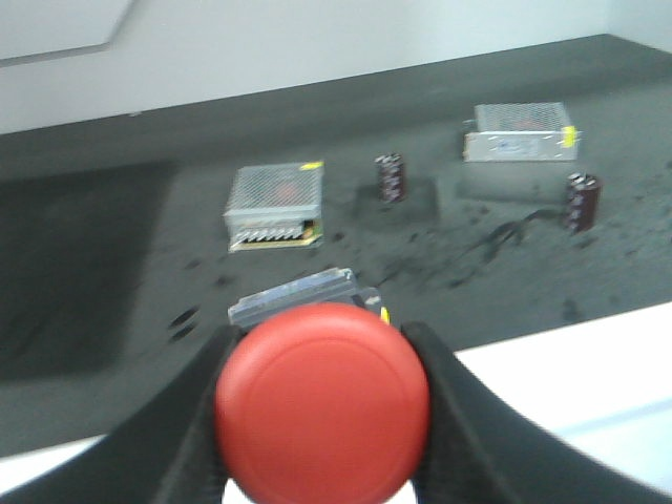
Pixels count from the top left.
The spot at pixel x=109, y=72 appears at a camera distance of 0.93 m.
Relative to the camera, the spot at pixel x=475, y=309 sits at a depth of 0.44 m.
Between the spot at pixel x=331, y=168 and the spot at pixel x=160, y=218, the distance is 0.23 m.
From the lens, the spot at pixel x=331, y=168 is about 0.70 m away.
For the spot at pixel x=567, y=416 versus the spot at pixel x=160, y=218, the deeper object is the spot at pixel x=160, y=218.
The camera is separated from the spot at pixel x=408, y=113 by 0.83 m.
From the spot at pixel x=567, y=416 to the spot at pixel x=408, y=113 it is 0.59 m.
